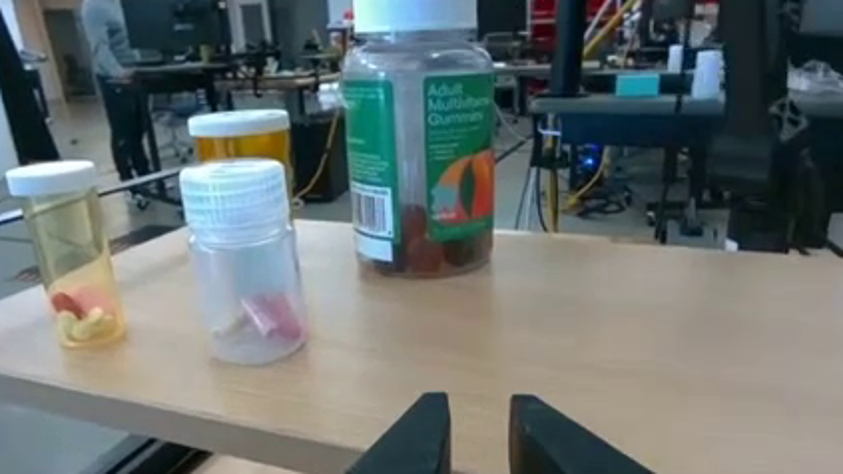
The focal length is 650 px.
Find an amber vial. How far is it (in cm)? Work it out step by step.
Pixel: (66, 253)
Opposite edges: (48, 163), (83, 345)
Size in pixels = sqrt((83 - 48)^2 + (345 - 163)^2) = 185 px
Physical size ≈ 6.3 cm
Depth = focal length * physical size / size in pixels = 650 * 6.3 / 185 = 22.1 cm
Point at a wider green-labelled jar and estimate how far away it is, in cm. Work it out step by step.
Pixel: (417, 150)
Opposite edges: (347, 127), (493, 127)
Size in pixels = 493 - 347 = 146 px
Physical size ≈ 5.9 cm
Depth = focal length * physical size / size in pixels = 650 * 5.9 / 146 = 26.3 cm
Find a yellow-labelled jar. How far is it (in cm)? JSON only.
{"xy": [242, 142], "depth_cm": 28.3}
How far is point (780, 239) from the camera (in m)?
0.61
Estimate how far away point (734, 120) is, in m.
0.56
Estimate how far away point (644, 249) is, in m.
0.30
